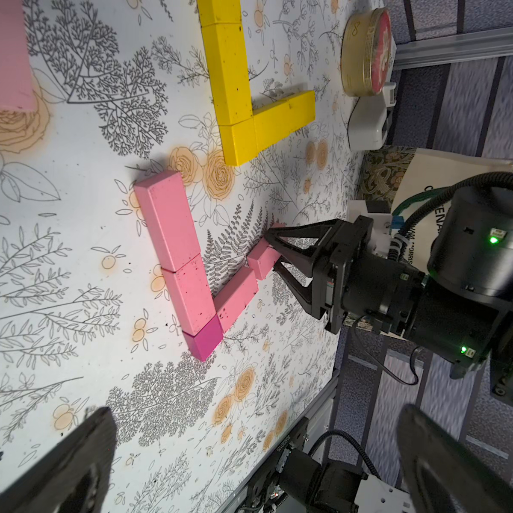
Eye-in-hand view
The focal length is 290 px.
If the gripper's shell got scuffed by the pink block near x=161, y=191, which side, left or right in the camera's view, would the scuff least likely be on?
=> Right.
Would the pink block near x=161, y=191 be on the right or left hand side of a person facing the camera head-on?
=> Right.
